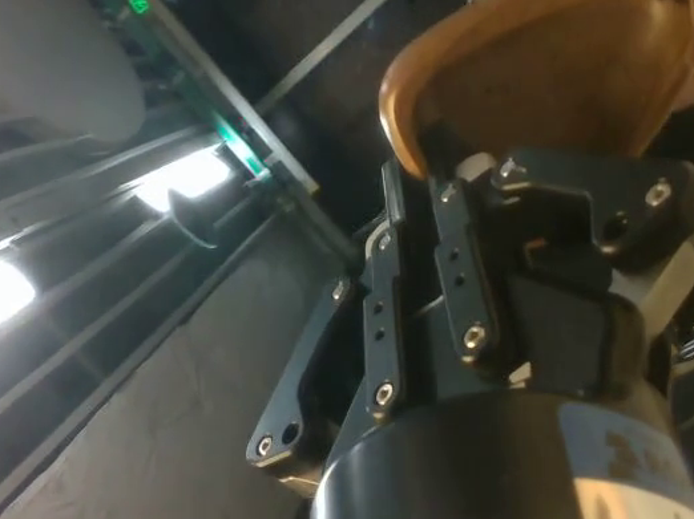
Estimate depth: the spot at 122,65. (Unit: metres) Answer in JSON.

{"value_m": 4.05}

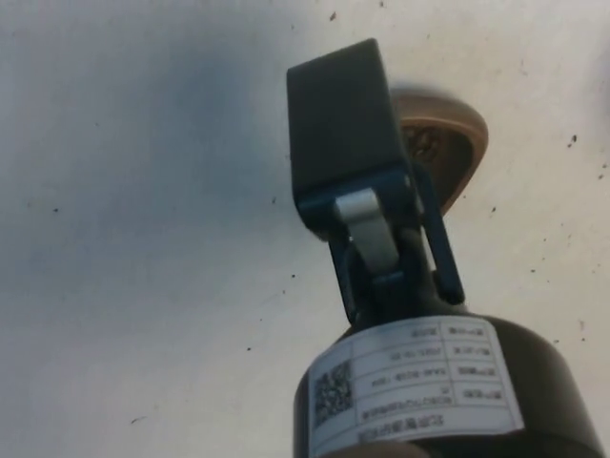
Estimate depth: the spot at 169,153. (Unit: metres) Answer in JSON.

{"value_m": 0.29}

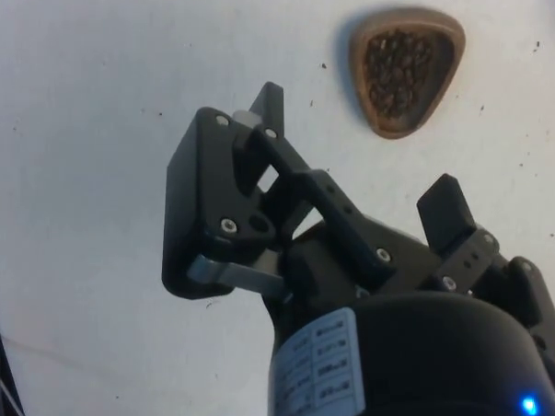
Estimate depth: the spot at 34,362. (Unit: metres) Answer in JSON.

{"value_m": 0.64}

